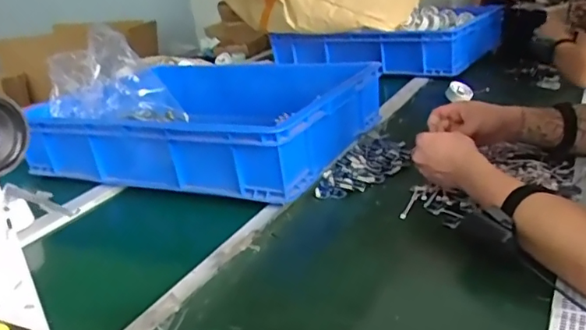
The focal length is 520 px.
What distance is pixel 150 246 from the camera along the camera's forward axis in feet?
3.11

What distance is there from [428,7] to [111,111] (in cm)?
104.1

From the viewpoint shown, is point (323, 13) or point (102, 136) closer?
point (102, 136)

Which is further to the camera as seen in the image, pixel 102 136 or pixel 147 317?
pixel 102 136

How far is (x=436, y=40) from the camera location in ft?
4.29

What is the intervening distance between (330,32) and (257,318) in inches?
41.99

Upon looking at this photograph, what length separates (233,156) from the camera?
0.77m

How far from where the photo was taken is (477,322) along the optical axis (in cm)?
52.5

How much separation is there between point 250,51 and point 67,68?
1041 millimetres

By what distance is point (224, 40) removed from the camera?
2.13 m

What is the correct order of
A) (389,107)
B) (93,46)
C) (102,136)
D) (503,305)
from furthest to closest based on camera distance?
(389,107) > (93,46) > (102,136) > (503,305)

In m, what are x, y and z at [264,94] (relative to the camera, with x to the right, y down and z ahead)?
(-0.064, -0.159, 1.194)

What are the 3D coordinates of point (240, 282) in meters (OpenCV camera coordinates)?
(-0.059, 0.133, 0.596)

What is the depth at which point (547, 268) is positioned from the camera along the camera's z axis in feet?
1.79

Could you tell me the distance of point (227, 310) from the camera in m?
0.56

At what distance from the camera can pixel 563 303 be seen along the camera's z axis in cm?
50.1

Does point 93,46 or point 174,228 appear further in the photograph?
point 93,46

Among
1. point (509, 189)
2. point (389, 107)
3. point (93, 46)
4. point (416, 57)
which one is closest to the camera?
point (509, 189)

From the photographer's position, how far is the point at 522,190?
0.58 m

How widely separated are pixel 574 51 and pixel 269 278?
0.91m

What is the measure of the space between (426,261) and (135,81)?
72.9 cm

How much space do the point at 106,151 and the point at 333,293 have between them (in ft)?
1.69

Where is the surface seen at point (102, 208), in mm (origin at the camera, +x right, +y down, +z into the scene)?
(-350, 80, 984)
